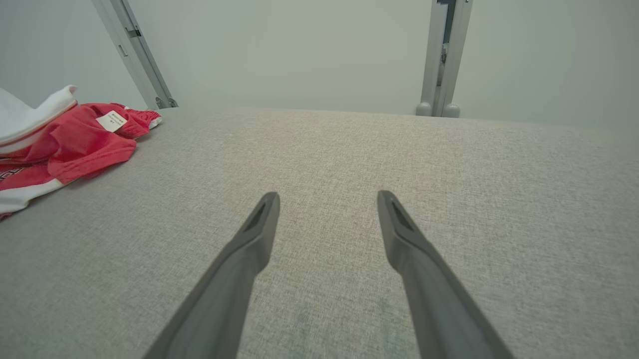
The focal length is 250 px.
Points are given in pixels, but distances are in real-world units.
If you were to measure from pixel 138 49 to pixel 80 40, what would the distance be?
0.205 m

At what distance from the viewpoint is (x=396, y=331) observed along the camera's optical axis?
5.36 inches

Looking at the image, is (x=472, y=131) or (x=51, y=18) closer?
(x=472, y=131)

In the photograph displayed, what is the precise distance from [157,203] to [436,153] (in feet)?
0.951

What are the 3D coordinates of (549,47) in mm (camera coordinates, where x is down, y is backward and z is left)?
(-277, -495, -480)

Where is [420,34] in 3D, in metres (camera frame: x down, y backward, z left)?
(-0.344, -0.577, -0.238)

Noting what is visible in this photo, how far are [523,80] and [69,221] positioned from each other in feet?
2.731

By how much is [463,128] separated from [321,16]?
51.7 centimetres

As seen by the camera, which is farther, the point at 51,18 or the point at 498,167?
the point at 51,18

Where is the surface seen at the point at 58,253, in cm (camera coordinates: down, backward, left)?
(6.9, -21.9, 24.3)

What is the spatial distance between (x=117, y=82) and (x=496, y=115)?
113.2 cm

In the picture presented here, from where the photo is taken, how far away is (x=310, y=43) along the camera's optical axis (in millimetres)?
684

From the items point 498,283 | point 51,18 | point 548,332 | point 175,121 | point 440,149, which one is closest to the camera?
point 548,332

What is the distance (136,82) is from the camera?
2.791ft

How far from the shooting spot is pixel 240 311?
6.7 cm

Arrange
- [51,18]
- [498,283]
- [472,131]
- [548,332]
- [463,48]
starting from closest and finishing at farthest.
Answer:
[548,332], [498,283], [472,131], [463,48], [51,18]

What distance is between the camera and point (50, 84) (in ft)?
2.085

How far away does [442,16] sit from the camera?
54.2cm

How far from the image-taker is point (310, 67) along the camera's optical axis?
725mm

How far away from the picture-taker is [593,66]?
18.91 inches

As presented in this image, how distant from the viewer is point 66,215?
259mm

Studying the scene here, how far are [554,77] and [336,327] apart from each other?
703 millimetres
